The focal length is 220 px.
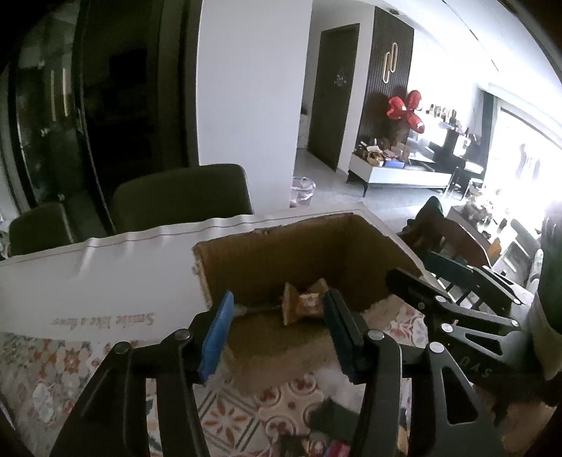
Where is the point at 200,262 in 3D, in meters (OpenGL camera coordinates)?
(-0.085, -0.025, -0.223)

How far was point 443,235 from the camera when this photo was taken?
535 mm

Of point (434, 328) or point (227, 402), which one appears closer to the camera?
point (434, 328)

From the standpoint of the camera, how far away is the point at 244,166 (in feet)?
4.105

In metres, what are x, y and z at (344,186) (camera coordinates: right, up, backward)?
(0.787, 0.634, -2.459)

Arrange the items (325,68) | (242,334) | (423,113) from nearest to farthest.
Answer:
(242,334)
(423,113)
(325,68)

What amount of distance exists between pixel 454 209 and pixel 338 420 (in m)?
2.087

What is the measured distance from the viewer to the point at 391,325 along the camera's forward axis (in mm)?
325

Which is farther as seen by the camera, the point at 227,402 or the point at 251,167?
the point at 251,167

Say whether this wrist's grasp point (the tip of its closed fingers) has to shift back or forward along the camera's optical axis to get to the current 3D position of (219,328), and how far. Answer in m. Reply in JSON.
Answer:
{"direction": "back", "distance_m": 0.038}

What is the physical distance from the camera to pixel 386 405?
4.3 centimetres

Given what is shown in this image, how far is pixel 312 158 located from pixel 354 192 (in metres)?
1.087

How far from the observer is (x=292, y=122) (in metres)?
1.160

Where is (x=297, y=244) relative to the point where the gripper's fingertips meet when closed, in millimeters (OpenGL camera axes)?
(26, 27, -163)

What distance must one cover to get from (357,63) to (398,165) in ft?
4.310

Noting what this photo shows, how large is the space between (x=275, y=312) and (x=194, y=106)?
1080 mm

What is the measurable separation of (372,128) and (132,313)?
2718 mm

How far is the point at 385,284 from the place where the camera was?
0.277 m

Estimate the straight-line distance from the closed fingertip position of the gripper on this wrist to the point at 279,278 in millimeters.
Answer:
191

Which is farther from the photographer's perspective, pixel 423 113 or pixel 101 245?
pixel 423 113

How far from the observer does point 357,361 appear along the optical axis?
6.8 centimetres

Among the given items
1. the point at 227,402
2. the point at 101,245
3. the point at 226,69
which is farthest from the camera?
the point at 226,69

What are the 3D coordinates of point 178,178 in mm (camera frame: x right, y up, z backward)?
(-251, 152, -487)

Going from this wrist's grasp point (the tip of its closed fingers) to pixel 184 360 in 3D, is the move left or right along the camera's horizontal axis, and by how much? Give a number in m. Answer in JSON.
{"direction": "left", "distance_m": 0.036}

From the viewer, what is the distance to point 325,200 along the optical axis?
7.101 ft

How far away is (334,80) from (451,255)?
2861 millimetres

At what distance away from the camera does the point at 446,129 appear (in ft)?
7.574
